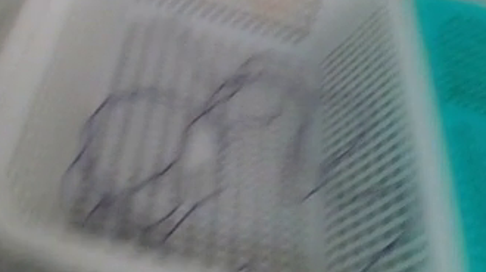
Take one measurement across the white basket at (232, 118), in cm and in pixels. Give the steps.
Actual span ≈ 26.6 cm
Edge pixels: (24, 58), (447, 180)
Span in the image = √((447 − 24)² + (180 − 58)²) = 440 px
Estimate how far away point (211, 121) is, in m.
0.474
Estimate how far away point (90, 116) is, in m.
0.445
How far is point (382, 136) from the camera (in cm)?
41.1
